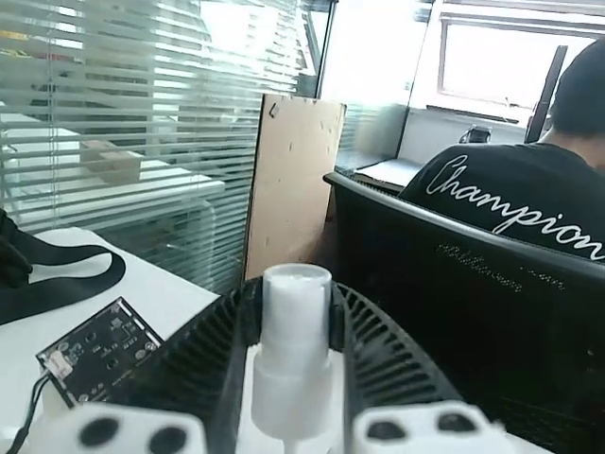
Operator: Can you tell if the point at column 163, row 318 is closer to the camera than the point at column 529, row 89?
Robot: Yes
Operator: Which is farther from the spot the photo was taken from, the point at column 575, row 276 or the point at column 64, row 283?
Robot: The more distant is the point at column 64, row 283.
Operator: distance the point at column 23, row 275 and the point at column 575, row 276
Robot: Estimated: 0.659 m.
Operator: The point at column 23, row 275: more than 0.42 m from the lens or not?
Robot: Yes
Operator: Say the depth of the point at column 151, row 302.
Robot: It's about 0.633 m away.
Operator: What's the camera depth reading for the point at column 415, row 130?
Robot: I'd estimate 2.561 m.
